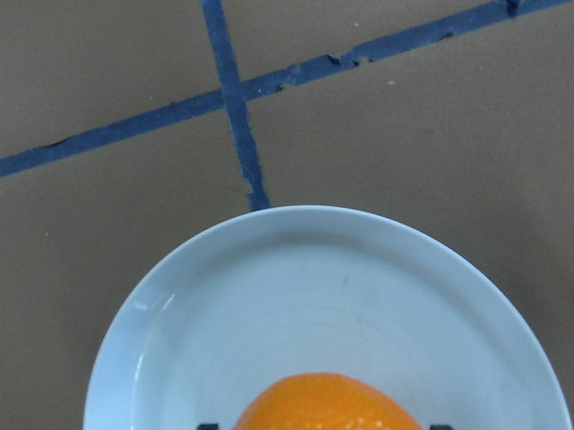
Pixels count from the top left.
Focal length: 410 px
> Work out how far the surface at (6, 181) is from the camera's viewpoint.
215 millimeters.
> How far from the surface at (6, 181) is the surface at (347, 134)?
176 millimeters.
> Depth reading at the surface at (5, 179)?
215 millimeters.
